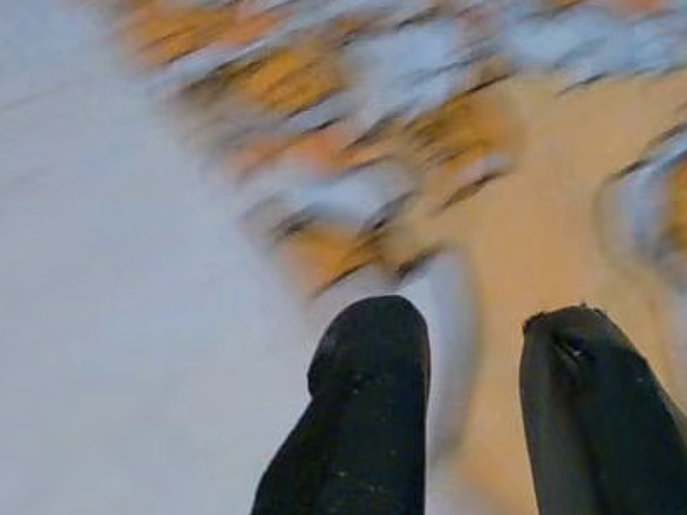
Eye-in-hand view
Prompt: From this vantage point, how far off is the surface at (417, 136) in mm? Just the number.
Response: 479

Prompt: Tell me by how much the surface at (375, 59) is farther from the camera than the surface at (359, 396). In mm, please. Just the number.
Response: 496

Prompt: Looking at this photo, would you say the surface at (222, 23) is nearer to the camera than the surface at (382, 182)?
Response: no

